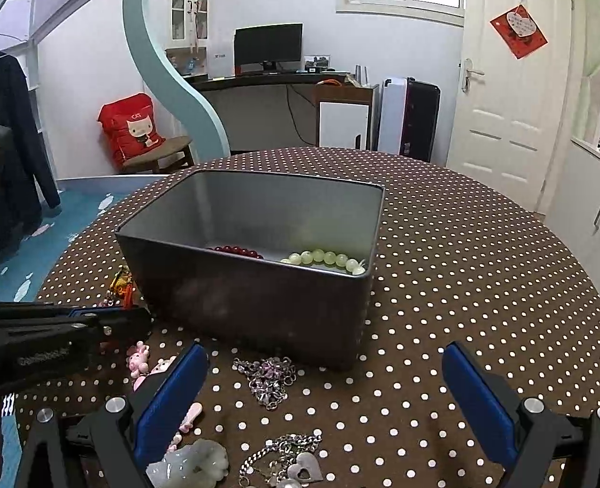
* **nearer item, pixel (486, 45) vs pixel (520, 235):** pixel (520, 235)
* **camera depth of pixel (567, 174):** 78 cm
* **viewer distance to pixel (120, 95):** 146 cm
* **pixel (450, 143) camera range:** 179 cm
